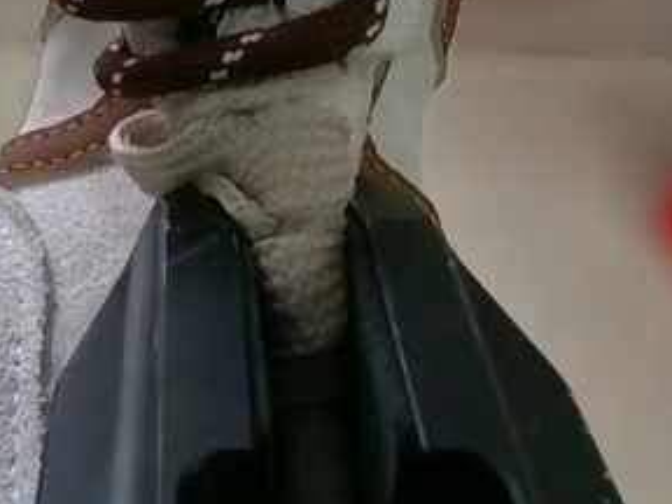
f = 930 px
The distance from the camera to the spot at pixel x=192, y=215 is 7.6cm.
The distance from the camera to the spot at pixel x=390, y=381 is 6.6cm.
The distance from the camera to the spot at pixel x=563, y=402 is 6.9cm.
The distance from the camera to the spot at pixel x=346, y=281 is 7.7cm.
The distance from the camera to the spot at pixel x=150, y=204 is 8.8cm.
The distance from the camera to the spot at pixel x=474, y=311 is 7.1cm.
